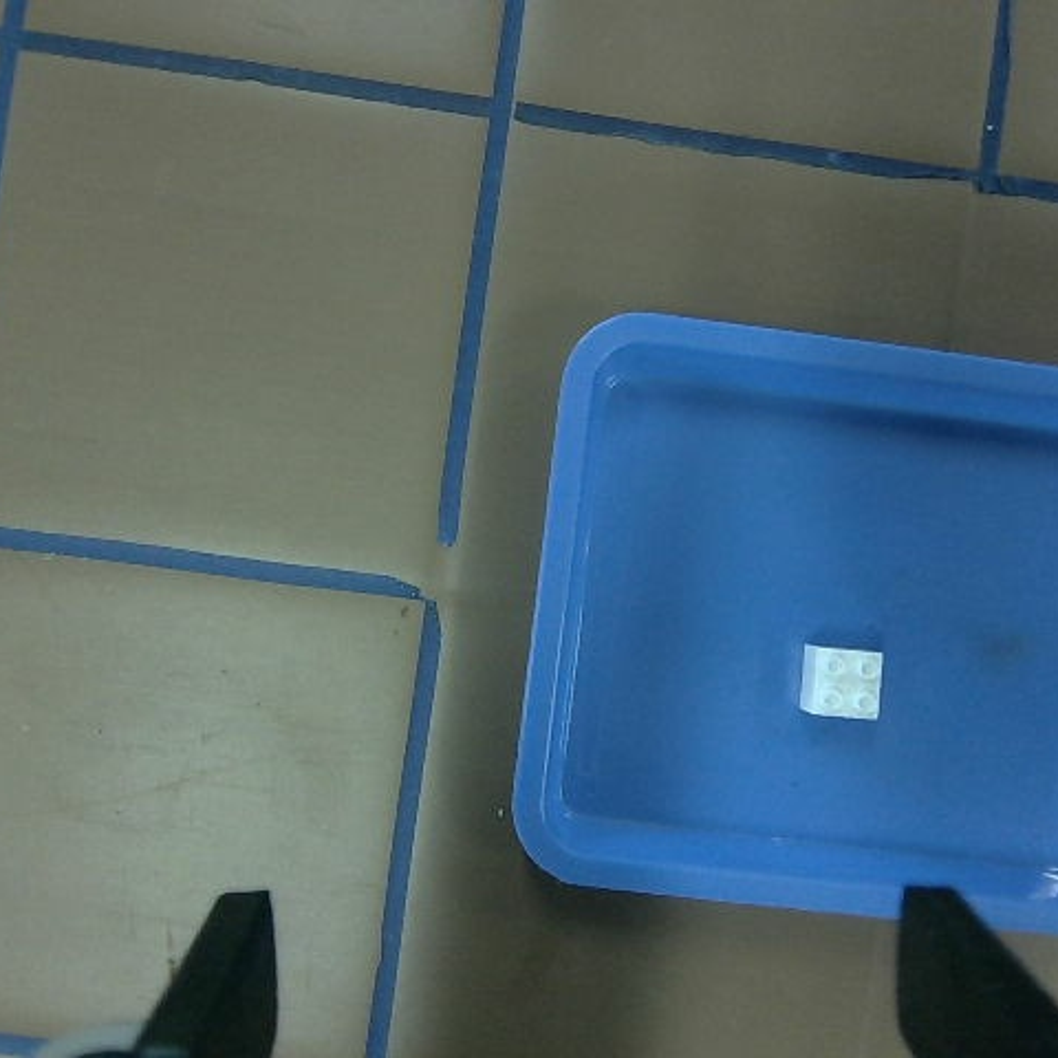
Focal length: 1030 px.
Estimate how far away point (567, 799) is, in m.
0.473
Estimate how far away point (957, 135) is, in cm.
49.0
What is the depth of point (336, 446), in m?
0.483
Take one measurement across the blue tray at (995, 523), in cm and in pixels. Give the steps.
Physical size: about 24.3 cm
Edges: (854, 910), (916, 349)
Apparent size = sqrt((916 - 854)^2 + (910 - 349)^2) = 564 px
